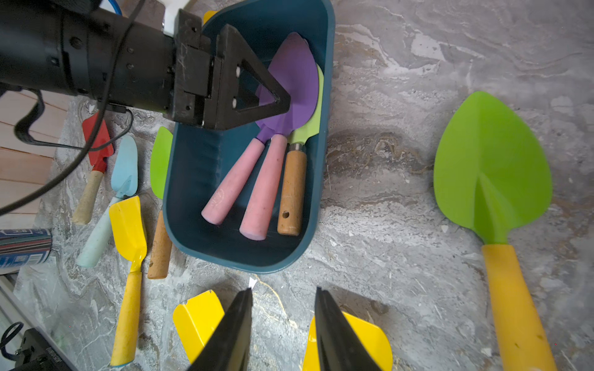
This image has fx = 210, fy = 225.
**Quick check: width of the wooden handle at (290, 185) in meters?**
Around 0.022m, I'd say.

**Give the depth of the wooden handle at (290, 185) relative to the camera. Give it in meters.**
Approximately 0.205m.

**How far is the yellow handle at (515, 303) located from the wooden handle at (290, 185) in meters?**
About 0.179m, straight-line.

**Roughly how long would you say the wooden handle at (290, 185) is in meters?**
About 0.080m.

